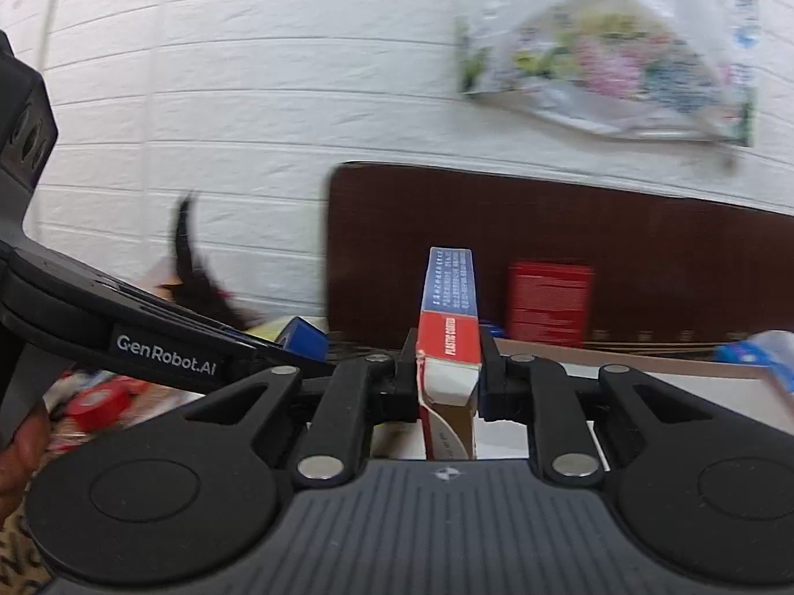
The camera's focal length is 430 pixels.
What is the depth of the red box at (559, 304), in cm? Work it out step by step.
Actual size: about 10.2 cm
Endpoints: (508, 299), (588, 307)
Apparent size = sqrt((588 - 508)^2 + (307 - 299)^2) = 80 px
Depth = focal length * actual size / apparent size = 430 * 10.2 / 80 = 54.8 cm
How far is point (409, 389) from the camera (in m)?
0.096
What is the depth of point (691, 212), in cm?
55.1
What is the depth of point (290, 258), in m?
0.583
